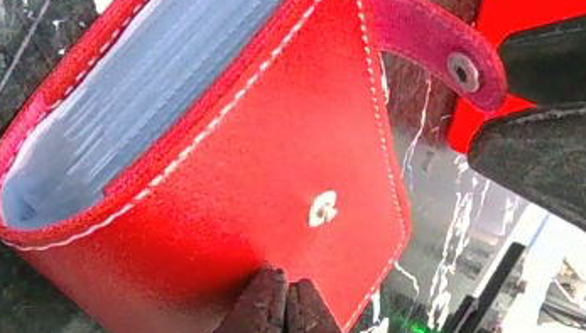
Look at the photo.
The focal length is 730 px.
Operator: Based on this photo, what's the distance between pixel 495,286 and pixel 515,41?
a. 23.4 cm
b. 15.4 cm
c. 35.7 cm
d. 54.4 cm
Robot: c. 35.7 cm
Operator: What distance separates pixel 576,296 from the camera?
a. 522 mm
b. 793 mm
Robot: b. 793 mm
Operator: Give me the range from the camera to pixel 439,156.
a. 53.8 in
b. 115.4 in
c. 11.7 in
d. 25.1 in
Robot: c. 11.7 in
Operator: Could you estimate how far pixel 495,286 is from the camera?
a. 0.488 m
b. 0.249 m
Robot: a. 0.488 m
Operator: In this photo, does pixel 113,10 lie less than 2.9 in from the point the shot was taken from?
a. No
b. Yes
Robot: a. No
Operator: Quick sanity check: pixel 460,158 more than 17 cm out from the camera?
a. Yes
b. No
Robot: a. Yes
